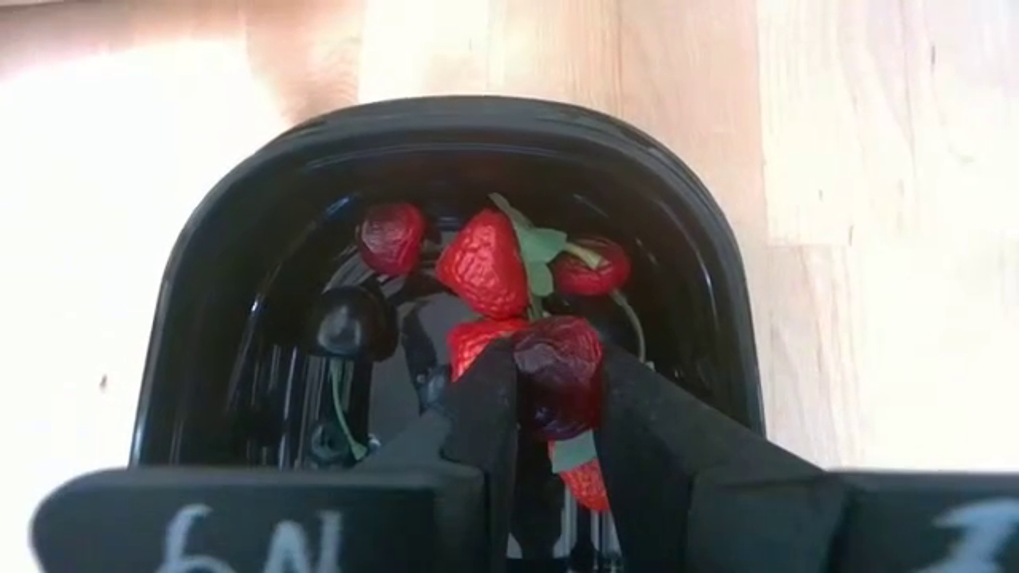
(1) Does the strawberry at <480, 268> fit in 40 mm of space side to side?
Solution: yep
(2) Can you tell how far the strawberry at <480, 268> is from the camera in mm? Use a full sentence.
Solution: The strawberry at <480, 268> sits 149 mm from the camera.
